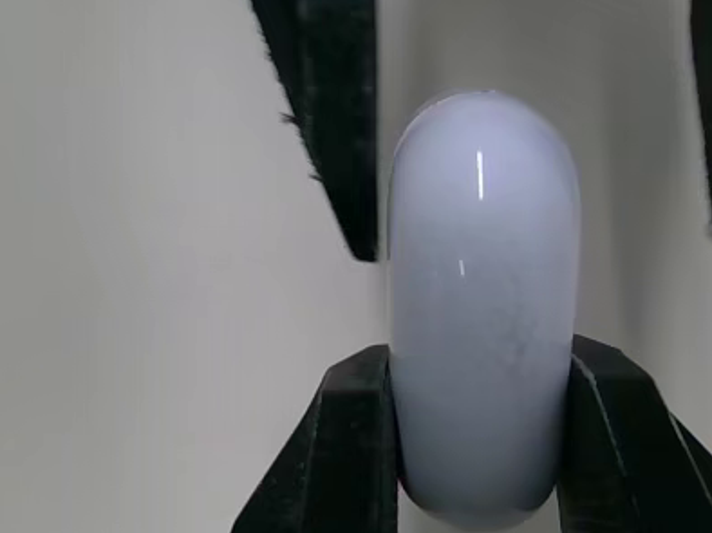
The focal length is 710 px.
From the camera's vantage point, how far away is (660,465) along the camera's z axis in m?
0.063

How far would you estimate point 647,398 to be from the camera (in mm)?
70

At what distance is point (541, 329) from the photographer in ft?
0.239

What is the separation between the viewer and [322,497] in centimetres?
6.5

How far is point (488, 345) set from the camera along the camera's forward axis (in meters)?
0.071

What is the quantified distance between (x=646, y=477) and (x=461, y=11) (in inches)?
5.43

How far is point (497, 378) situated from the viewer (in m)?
0.071

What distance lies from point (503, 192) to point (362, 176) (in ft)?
0.050

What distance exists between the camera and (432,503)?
0.078 meters

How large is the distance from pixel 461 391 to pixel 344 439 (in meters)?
0.013

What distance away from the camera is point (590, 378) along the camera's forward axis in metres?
0.074

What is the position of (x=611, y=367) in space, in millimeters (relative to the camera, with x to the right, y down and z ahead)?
(28, 11, 76)

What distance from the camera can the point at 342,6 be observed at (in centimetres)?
6.9

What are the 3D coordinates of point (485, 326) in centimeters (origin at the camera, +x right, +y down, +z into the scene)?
(1.3, 0.6, 7.1)

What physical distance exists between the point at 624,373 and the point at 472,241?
0.023m

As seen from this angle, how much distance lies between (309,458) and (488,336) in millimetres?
21

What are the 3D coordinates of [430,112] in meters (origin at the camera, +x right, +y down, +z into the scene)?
(0.009, -0.018, 0.081)
